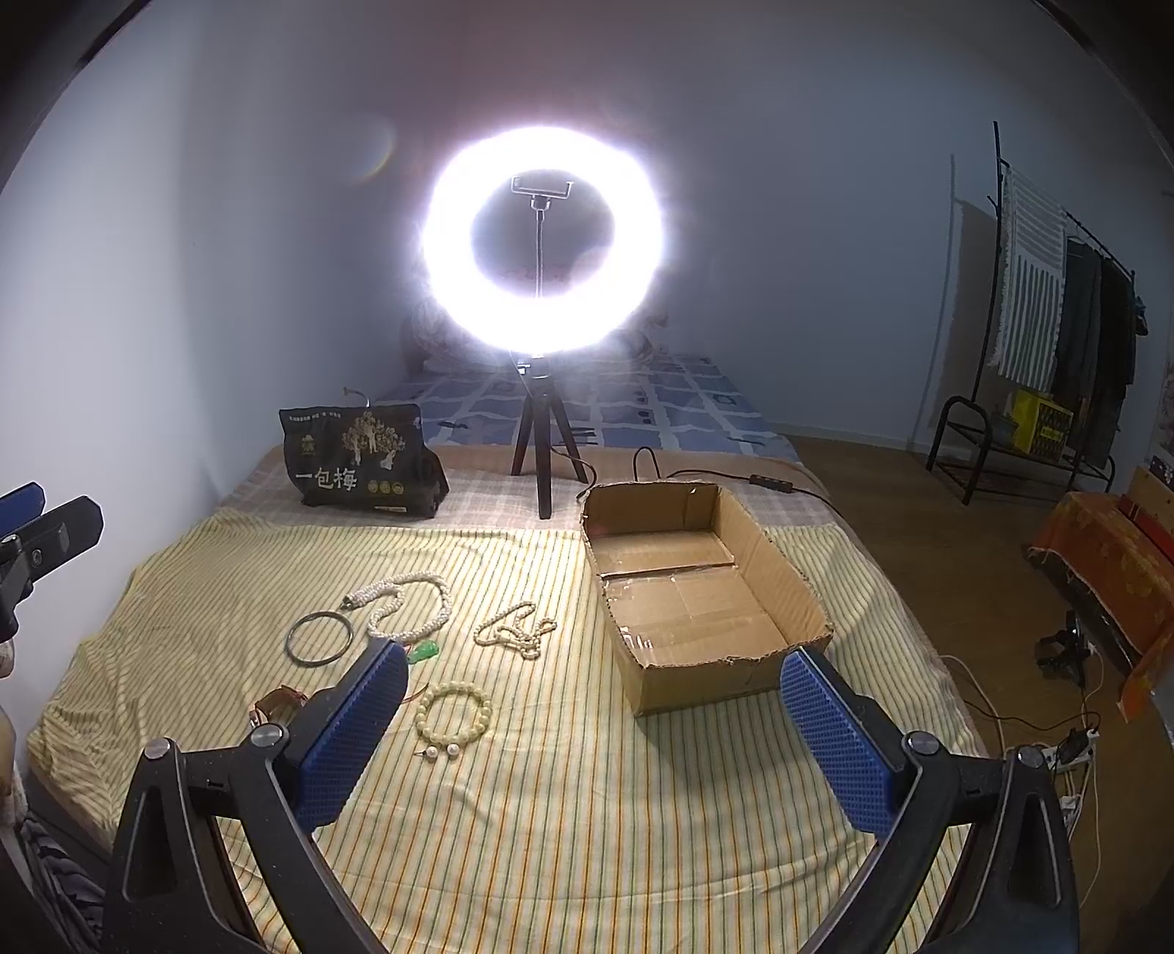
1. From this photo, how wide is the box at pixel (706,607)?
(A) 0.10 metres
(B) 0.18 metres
(B) 0.18 metres
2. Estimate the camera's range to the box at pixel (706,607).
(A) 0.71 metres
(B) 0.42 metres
(B) 0.42 metres
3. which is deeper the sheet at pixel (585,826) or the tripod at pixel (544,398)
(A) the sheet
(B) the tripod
(B) the tripod
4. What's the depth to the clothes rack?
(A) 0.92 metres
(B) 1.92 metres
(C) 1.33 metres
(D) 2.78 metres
(C) 1.33 metres
